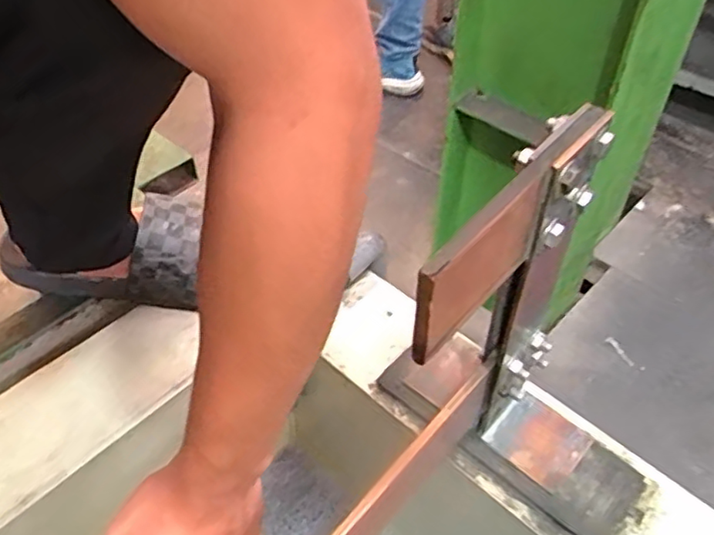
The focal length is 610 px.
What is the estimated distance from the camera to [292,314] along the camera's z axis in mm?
257

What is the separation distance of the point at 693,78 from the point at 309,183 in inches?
76.86

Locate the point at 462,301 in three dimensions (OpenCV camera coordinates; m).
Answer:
(0.047, 0.015, 0.272)

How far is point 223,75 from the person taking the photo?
19.9cm

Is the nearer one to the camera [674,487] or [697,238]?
[674,487]

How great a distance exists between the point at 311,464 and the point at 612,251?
2.852 ft

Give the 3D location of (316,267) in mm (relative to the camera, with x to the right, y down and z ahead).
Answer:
(-17, 0, 250)

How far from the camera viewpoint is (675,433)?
103.0cm

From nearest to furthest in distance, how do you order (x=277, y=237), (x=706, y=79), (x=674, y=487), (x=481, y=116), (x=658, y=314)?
1. (x=277, y=237)
2. (x=674, y=487)
3. (x=481, y=116)
4. (x=658, y=314)
5. (x=706, y=79)

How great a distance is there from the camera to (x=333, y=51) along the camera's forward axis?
20.5 centimetres

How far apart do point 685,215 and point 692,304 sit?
0.864 feet

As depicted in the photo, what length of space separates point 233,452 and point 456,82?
752mm

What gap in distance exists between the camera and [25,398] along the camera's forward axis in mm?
511

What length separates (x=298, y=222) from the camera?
22.9cm

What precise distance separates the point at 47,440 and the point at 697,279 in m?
1.232

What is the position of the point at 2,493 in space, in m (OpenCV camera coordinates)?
(-0.261, 0.166, 0.451)

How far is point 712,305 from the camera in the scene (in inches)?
47.60

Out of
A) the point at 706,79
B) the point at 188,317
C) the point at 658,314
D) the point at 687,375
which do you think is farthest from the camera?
the point at 706,79

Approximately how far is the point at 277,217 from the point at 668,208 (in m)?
1.385

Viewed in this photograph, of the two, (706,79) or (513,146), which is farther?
(706,79)

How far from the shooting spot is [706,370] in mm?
1085

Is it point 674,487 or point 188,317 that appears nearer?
point 674,487

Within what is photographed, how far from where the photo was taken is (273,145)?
0.210 m
